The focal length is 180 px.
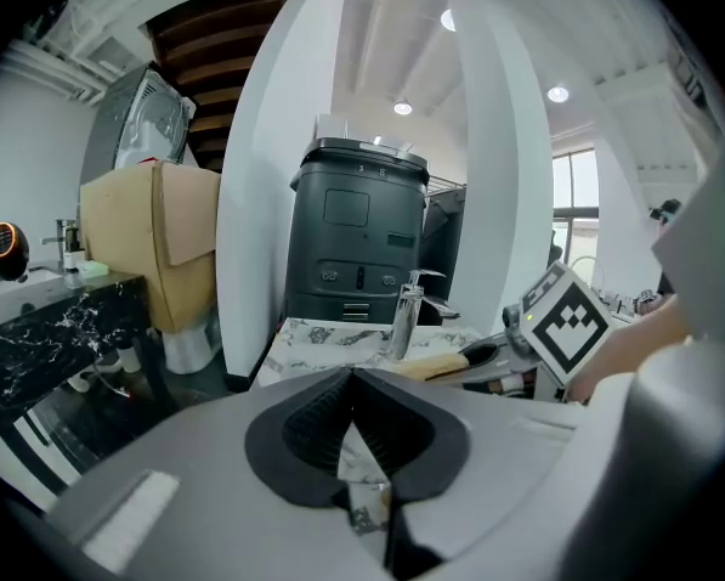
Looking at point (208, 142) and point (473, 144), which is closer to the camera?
point (473, 144)

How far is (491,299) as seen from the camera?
0.48 meters

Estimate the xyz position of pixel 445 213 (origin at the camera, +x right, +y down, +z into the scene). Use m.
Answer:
(0.442, -0.406, 0.888)

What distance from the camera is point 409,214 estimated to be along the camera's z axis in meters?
0.68

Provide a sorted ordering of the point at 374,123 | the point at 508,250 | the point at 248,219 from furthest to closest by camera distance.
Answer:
the point at 374,123, the point at 248,219, the point at 508,250

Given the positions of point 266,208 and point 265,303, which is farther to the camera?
point 265,303

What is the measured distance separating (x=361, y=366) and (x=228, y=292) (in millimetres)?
535

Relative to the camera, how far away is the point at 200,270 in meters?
0.47

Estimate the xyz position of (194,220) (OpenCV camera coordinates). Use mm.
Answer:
(-477, -196, 387)

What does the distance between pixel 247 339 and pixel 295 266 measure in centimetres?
35.2

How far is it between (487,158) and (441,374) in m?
0.68

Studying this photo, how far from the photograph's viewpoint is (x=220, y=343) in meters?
0.90

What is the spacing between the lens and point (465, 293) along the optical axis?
1.941 ft

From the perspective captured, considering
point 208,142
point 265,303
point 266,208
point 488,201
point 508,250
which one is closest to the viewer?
point 508,250

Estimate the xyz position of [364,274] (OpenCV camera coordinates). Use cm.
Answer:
(0.9, -6.2, 68.8)

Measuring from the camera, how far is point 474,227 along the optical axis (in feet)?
1.83

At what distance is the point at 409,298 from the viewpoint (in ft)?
1.02

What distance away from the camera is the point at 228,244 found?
0.51m

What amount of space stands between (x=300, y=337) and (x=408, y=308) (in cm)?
21.7

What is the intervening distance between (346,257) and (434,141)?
6222 mm

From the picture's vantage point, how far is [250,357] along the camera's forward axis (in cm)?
67.5

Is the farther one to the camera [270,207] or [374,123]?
[374,123]

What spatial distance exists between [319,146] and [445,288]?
0.86 metres
